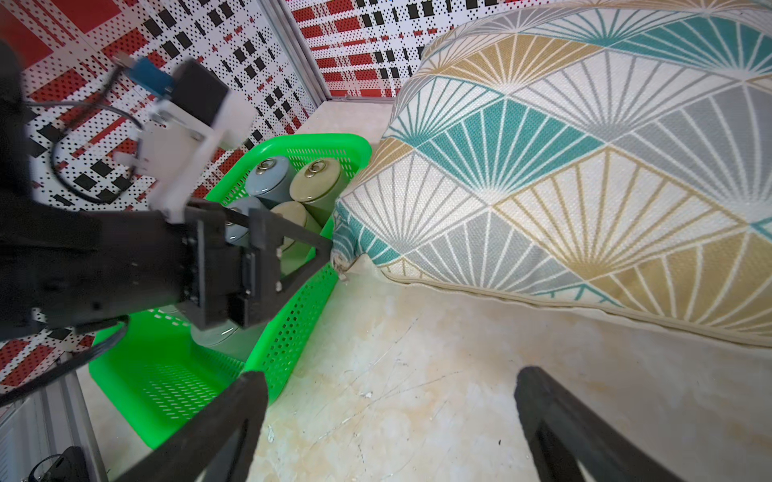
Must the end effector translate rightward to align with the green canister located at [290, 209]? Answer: no
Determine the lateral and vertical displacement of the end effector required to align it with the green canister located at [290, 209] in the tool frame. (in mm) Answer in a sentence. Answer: Aligning the claw with the green canister located at [290, 209] in gripper coordinates takes 125 mm to the left and 37 mm down.
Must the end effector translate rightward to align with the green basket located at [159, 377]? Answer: no
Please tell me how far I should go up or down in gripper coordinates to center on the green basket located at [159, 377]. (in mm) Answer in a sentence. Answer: The up/down move of the end effector in its own frame that lines it up with the green basket located at [159, 377] is 185 mm down.
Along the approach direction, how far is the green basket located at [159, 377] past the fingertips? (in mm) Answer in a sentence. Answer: The along-axis distance from the fingertips to the green basket located at [159, 377] works out to 144 mm.
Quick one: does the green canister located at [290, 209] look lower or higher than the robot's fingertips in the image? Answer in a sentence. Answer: In the image, the green canister located at [290, 209] appears higher than the robot's fingertips.
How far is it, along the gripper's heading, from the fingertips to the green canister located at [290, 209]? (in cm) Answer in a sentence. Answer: The approach-axis offset between the TCP and the green canister located at [290, 209] is 26.0 cm.
